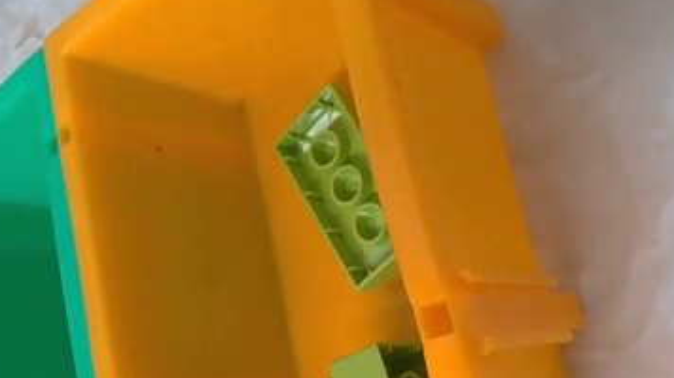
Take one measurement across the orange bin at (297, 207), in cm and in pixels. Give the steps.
Real span: about 13.1 cm
Edge pixels: (76, 238), (513, 177)
Apparent span = sqrt((513 - 76)^2 + (238 - 177)^2) = 441 px
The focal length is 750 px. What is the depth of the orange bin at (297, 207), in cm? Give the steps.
Depth = focal length * real span / apparent span = 750 * 13.1 / 441 = 22.3 cm
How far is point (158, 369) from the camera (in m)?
0.225
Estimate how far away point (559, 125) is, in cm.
21.6
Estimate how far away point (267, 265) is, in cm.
27.5
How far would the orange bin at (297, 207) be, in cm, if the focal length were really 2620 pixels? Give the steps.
Depth = focal length * real span / apparent span = 2620 * 13.1 / 441 = 77.8 cm
